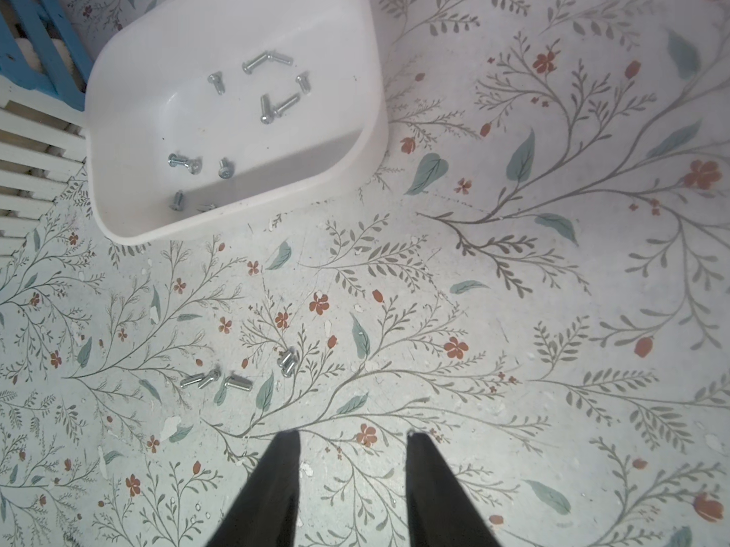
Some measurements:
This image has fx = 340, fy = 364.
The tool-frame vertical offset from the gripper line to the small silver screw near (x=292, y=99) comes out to 0.075 metres up.
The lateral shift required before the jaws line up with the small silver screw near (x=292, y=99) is 0.050 metres to the left.
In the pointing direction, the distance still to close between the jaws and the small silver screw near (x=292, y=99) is 0.242 metres.
